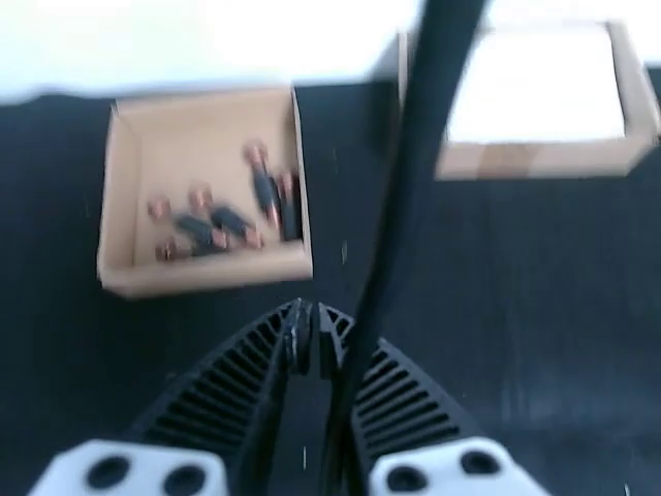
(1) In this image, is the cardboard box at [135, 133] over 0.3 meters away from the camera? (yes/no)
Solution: Yes
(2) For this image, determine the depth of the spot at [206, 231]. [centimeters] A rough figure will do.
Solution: The spot at [206, 231] sits about 39 centimeters away.
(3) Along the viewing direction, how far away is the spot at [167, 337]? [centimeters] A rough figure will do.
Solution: 37 centimeters, roughly.
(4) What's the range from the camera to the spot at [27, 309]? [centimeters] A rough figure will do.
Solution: 39 centimeters, roughly.
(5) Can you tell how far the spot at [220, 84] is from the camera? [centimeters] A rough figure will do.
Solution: Roughly 45 centimeters from the viewpoint.
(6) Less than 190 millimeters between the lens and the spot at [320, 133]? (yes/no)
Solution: No
